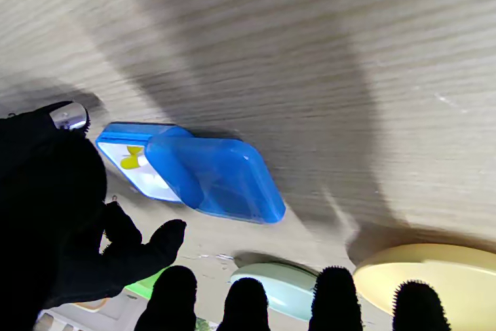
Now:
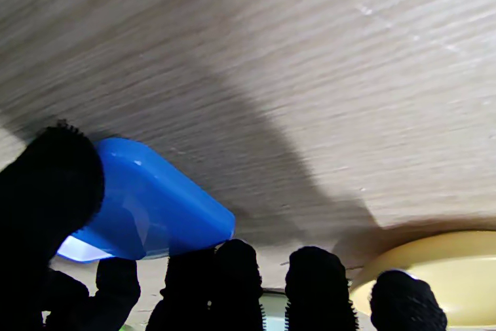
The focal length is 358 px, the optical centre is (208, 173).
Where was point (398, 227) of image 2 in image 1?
[405, 230]
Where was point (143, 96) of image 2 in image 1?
[223, 89]
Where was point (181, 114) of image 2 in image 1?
[246, 106]
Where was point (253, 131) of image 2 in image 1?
[296, 129]
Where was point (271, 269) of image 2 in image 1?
[299, 245]
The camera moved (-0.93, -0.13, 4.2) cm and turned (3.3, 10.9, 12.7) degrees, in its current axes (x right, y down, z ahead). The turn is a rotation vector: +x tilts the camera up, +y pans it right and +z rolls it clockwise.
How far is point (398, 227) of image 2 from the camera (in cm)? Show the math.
Same point in image 1: (405, 230)
Lens distortion: small
With the camera's turn undone = (405, 230) rotated by (-3.3, -10.9, -12.7) degrees = (334, 211)
Parallax in x = 334 - 398 = -64 px
Pixels from centre = 334 - 208 = 126 px
Depth = (focal length * move right - pixels from centre * move ahead) / parallax = (358 * (-0.93) - 126 * 4.2) / (-64) = (-332.94 - 529.2) / (-64) = -862.14 / (-64) = 13.5 cm
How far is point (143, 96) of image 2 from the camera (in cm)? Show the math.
Same point in image 1: (223, 89)
Lens distortion: small
With the camera's turn undone = (223, 89) rotated by (-3.3, -10.9, -12.7) degrees = (139, 116)
Parallax in y = 116 - 96 = 20 px
Pixels from centre = 116 - 173 = -57 px
Depth = (focal length * move down - pixels from centre * move ahead) / parallax = (358 * (-0.13) - (-57) * 4.2) / 20 = (-46.54 - (-239.4)) / 20 = 192.86 / 20 = 9.6 cm
